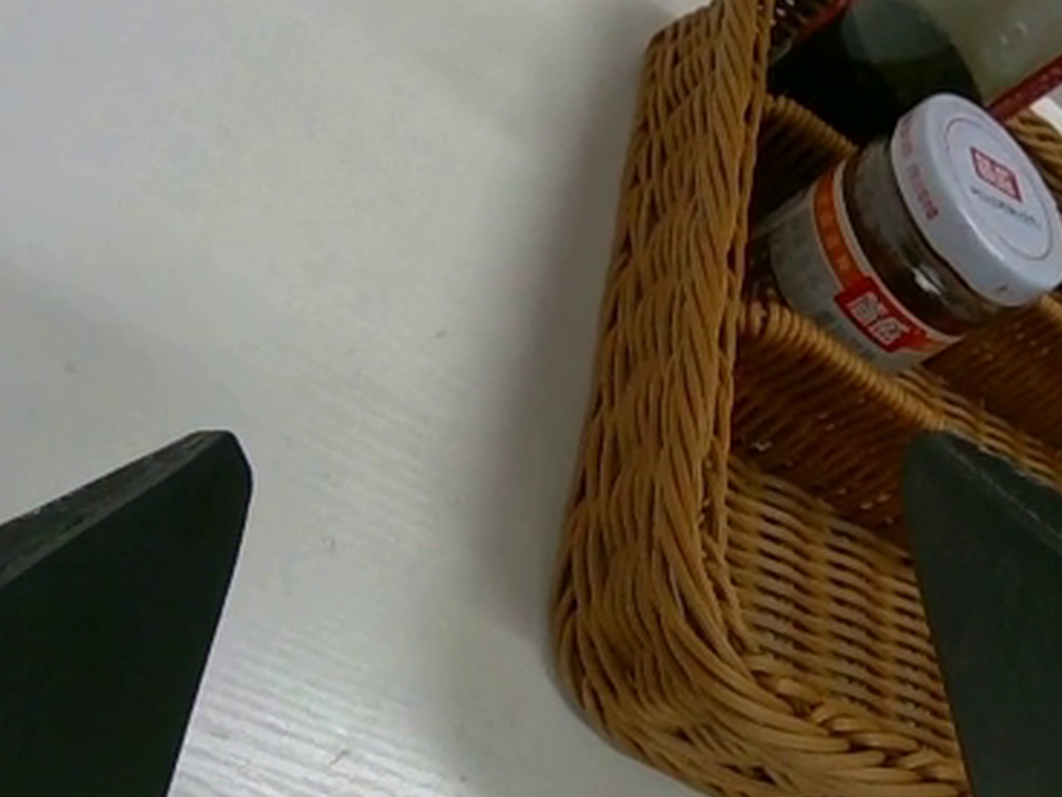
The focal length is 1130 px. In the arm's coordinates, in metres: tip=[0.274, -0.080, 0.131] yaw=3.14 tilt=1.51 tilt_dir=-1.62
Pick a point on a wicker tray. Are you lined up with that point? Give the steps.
Wicker tray: pixel (815, 723)
Where the gripper would land if lowered vertically: (225, 688)
Error right in the picture: about 0.104 m
Error up in the picture: about -0.004 m
Picture right, in the arm's axes = (cos(yaw), sin(yaw)) = (cos(3.14), sin(3.14)) = (-1.000, 0.002)
Picture up, in the arm's axes = (-sin(yaw), cos(yaw)) = (-0.002, -1.000)
Move = error right * picture right + error up * picture up = 0.104 * (-1.000, 0.002) + (-0.004) * (-0.002, -1.000) = (-0.104, 0.004) m
Goal = tip + move = (0.274, -0.080) + (-0.104, 0.004) = (0.170, -0.076) m
Distance to move = sqrt((-0.104)^2 + 0.004^2) = 0.104 m
Lined up (within 0.02 m)? 0.104 >= 0.02, so no
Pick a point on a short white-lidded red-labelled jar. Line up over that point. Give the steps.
Short white-lidded red-labelled jar: pixel (924, 238)
Where the gripper would land if lowered vertically: (225, 688)
Error right in the picture: about 0.124 m
Error up in the picture: about 0.114 m
Picture right, in the arm's axes = (cos(yaw), sin(yaw)) = (cos(3.14), sin(3.14)) = (-1.000, 0.002)
Picture up, in the arm's axes = (-sin(yaw), cos(yaw)) = (-0.002, -1.000)
Move = error right * picture right + error up * picture up = 0.124 * (-1.000, 0.002) + 0.114 * (-0.002, -1.000) = (-0.124, -0.114) m
Goal = tip + move = (0.274, -0.080) + (-0.124, -0.114) = (0.150, -0.194) m
Distance to move = sqrt((-0.124)^2 + (-0.114)^2) = 0.168 m
Lined up to begin with (within 0.02 m)? 0.168 >= 0.02, so no
